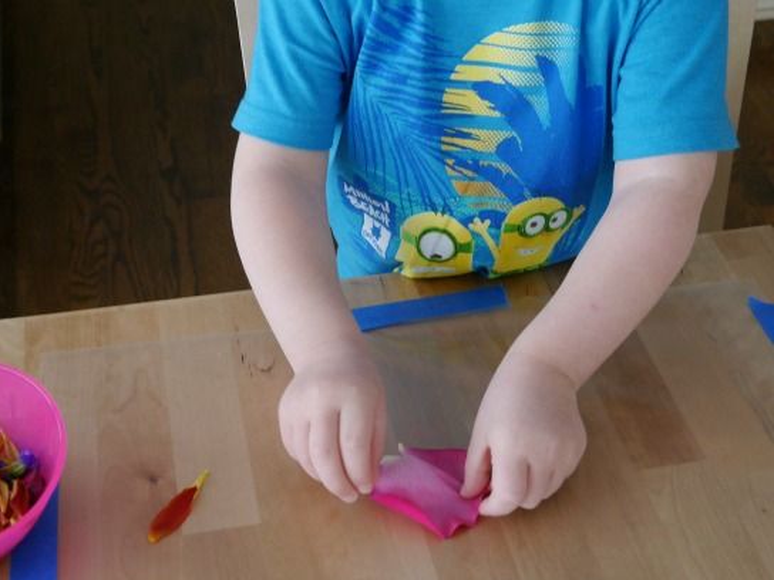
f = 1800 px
Q1. How much distance separates the camera from the crumpled pink petal at pixel column 427, row 489?
A1. about 38.1 inches

Q2. Please compute the straight-line distance between the crumpled pink petal at pixel column 427, row 489 and the spot at column 235, row 427.
A2. about 4.8 inches

Q3. Would you say the spot at column 569, row 523 or the spot at column 366, row 162 is farther from the camera?
A3. the spot at column 366, row 162

Q4. What is the distance between the camera and the spot at column 235, row 427?
A4. about 40.1 inches

Q5. So how far away from us is the spot at column 430, row 198 in this picture?
A5. about 46.0 inches

Q6. Tell me the distance between the spot at column 569, row 523 and the spot at column 366, row 162.
A6. about 12.4 inches

